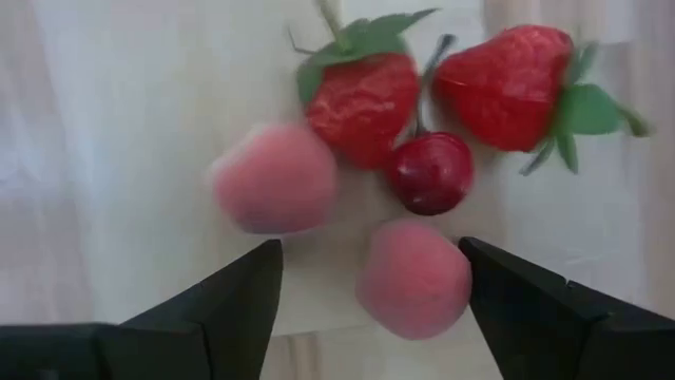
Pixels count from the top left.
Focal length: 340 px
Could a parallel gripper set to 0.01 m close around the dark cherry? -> no
